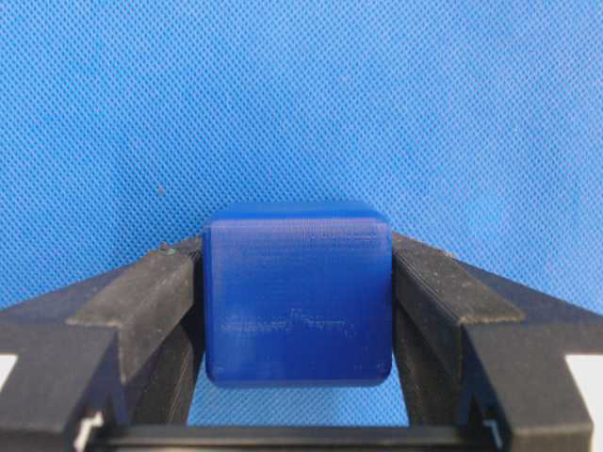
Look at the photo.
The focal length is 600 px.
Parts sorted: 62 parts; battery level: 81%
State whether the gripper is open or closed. Partly open, around an object
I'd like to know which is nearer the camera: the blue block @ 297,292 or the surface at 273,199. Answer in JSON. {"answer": "blue block @ 297,292"}
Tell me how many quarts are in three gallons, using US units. There are 12 quarts in three US gallons.
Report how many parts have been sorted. 62 parts have been sorted.
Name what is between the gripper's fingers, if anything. A blue block
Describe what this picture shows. A dark gripper has its fingers on either side of a shiny blue block, above a lighter blue textured surface.
